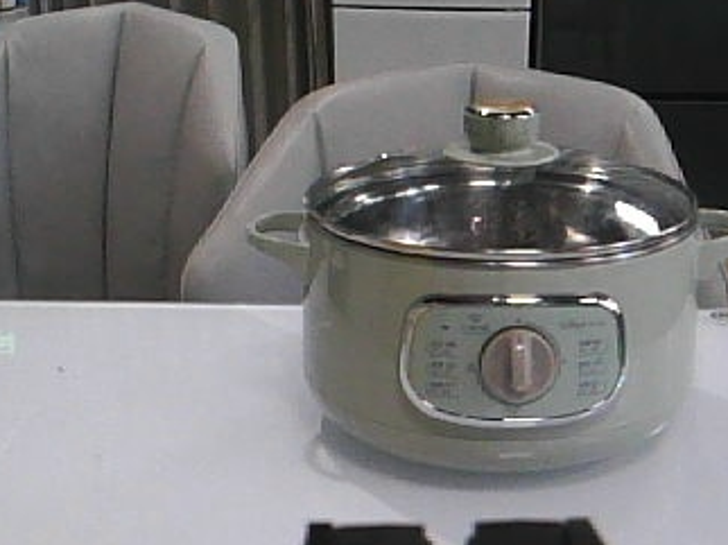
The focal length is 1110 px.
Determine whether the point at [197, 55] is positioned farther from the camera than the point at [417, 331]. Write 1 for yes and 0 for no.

1

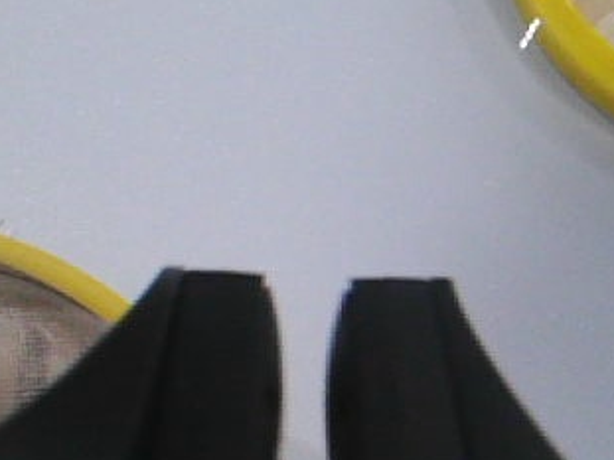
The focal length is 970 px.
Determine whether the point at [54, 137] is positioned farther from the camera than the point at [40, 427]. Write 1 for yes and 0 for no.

1

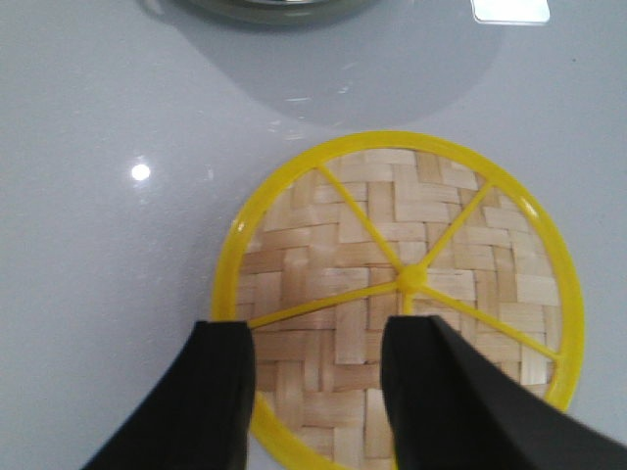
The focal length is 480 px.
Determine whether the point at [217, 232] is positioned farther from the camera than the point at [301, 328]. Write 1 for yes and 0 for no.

1

